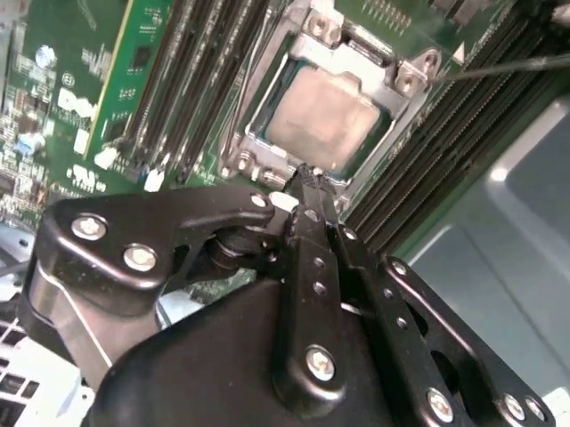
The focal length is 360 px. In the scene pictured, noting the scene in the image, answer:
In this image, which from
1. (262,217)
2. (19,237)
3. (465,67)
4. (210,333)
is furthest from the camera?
(19,237)

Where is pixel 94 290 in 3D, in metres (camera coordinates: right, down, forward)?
(-0.035, 0.015, 0.065)

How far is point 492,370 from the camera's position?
0.09 metres

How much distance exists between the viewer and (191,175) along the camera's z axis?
185 millimetres

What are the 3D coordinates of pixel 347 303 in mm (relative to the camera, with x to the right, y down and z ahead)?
(18, 26, 100)

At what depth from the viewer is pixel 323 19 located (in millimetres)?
143

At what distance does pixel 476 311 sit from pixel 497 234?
0.04 m

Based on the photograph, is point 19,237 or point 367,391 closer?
point 367,391

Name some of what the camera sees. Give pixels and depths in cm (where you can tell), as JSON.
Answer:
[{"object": "cover", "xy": [378, 54], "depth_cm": 15.1}, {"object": "thin lever", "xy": [499, 67]}, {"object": "cpu", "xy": [325, 115], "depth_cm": 16.1}]

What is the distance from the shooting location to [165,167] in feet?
0.57

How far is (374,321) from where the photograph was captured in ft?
0.28

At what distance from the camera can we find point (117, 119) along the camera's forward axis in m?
0.15

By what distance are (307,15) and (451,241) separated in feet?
0.44

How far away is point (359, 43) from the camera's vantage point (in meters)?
0.15

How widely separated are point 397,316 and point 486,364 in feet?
0.09

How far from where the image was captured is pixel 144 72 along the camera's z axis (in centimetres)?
14.9

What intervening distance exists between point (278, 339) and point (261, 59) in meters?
0.13

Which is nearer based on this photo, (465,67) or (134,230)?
(134,230)
